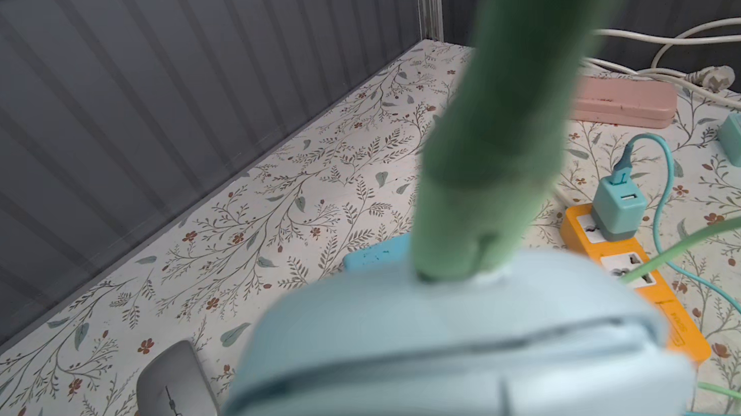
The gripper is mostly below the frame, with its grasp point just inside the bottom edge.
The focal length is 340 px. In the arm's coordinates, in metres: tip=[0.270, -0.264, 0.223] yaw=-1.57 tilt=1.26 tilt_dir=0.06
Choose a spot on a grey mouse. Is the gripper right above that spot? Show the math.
Grey mouse: at (174, 398)
Going straight down, the gripper lands at: (399, 407)
Error right in the image ≈ -0.231 m
Error up in the image ≈ 0.072 m
Image right, in the arm's axes = (cos(yaw), sin(yaw)) = (cos(-1.57), sin(-1.57)) = (0.001, -1.000)
Image up, in the arm's axes = (-sin(yaw), cos(yaw)) = (1.000, 0.001)
Move = error right * image right + error up * image up = -0.231 * (0.001, -1.000) + 0.072 * (1.000, 0.001) = (0.072, 0.231) m
New position = tip + move = (0.270, -0.264) + (0.072, 0.231) = (0.342, -0.033) m
Distance to move = sqrt(0.072^2 + 0.231^2) = 0.242 m
Lined up (within 0.02 m)? 0.242 >= 0.02, so no
